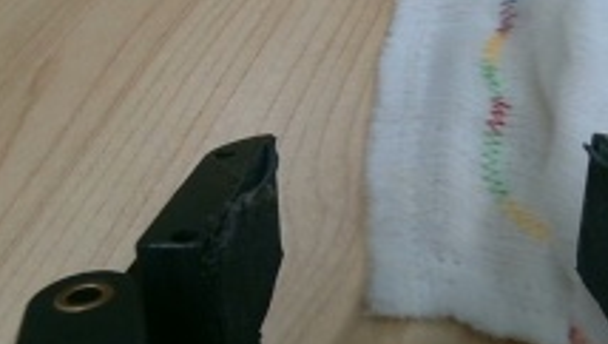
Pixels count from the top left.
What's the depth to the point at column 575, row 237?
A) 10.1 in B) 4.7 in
B
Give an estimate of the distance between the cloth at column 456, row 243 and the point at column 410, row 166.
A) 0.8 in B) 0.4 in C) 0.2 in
A
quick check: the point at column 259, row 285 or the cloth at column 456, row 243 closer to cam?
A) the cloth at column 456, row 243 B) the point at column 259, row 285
B
